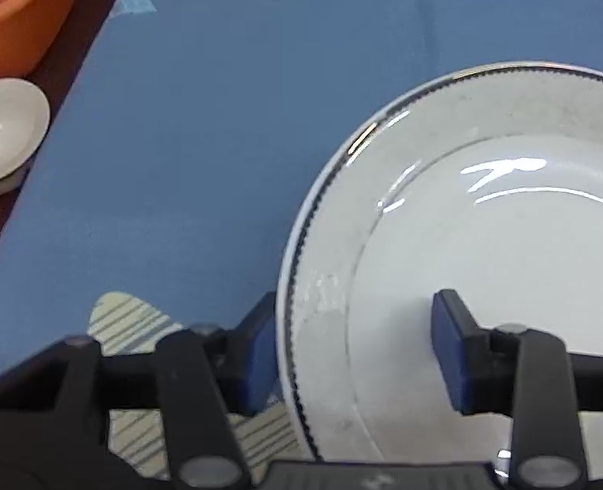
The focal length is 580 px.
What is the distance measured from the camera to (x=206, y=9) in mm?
298

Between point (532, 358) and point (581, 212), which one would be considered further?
point (581, 212)

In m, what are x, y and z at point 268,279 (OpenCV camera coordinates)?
(-0.013, 0.013, 0.220)

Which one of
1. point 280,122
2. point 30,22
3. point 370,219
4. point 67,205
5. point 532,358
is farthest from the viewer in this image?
point 30,22

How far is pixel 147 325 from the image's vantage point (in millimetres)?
207

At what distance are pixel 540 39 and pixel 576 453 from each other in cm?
30.0

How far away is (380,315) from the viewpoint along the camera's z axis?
0.153m

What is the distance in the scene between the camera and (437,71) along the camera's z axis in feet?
0.926

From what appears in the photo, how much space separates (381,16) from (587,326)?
8.47 inches

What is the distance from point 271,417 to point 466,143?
11.0 centimetres

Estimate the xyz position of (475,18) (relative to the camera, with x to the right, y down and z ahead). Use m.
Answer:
(0.100, -0.132, 0.309)

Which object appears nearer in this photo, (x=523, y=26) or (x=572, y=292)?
(x=572, y=292)

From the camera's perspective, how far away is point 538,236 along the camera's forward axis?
167 millimetres

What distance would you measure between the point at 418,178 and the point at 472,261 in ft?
0.095

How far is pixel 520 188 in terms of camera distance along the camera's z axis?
0.170 metres

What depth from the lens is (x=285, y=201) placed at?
0.781 feet

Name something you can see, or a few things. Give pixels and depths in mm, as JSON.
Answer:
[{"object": "large white plate", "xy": [559, 207], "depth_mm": 170}, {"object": "orange basin", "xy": [35, 5], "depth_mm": 433}]

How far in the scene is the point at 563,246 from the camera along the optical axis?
16.6 cm
